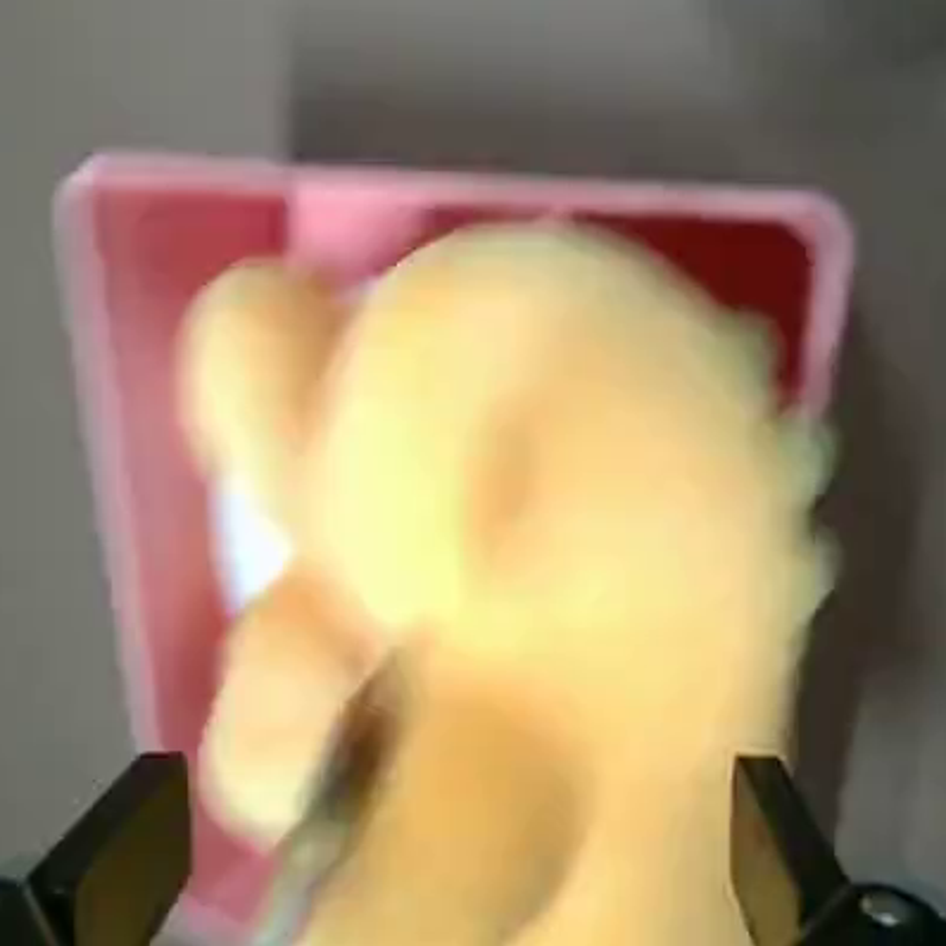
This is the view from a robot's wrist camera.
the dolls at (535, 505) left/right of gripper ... right
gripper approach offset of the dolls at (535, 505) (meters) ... 0.06
